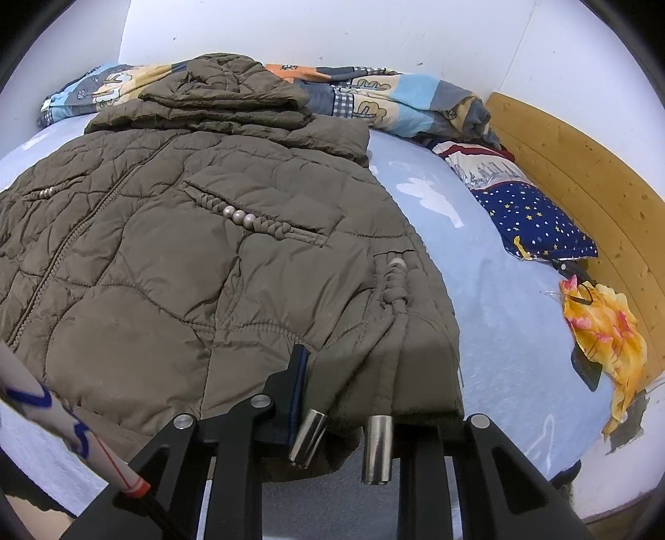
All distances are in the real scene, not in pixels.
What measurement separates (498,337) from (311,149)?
31.2cm

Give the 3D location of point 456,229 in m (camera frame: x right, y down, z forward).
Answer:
(0.183, -0.081, 0.329)

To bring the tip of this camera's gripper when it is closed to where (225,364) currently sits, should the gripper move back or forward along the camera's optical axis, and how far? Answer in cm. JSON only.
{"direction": "back", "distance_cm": 2.4}

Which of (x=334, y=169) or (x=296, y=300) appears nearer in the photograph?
(x=296, y=300)

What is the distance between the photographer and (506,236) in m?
0.40

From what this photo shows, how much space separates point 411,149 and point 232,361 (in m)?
0.70

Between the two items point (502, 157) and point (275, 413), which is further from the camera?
point (502, 157)

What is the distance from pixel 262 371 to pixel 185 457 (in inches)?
2.32

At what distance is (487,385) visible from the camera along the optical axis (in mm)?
164

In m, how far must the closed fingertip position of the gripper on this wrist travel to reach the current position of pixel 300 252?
0.07

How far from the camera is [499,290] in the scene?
0.26 meters

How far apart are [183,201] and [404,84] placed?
0.77 meters

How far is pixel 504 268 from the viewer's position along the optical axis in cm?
30.6

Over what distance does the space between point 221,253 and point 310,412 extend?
10.9 centimetres

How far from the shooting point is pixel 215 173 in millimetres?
194

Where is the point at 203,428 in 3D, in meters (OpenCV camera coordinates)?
(-0.038, 0.044, 0.063)

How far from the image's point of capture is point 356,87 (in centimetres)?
62.2

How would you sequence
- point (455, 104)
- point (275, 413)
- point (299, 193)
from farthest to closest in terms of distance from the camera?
point (455, 104), point (299, 193), point (275, 413)

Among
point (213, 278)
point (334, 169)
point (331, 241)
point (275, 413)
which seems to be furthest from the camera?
point (334, 169)

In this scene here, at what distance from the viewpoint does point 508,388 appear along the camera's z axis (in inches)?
6.52

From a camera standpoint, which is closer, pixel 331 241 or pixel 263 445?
pixel 263 445

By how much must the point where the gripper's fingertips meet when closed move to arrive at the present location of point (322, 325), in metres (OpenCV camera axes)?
(-0.004, -0.016, 0.000)

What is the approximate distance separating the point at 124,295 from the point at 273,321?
8.3 cm

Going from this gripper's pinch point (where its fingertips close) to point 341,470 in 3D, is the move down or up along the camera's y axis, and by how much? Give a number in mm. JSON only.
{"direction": "down", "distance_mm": 65}

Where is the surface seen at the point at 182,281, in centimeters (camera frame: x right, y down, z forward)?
(-7.8, -0.3, 12.1)

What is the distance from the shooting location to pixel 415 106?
569 mm

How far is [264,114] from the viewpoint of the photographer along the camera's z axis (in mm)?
284
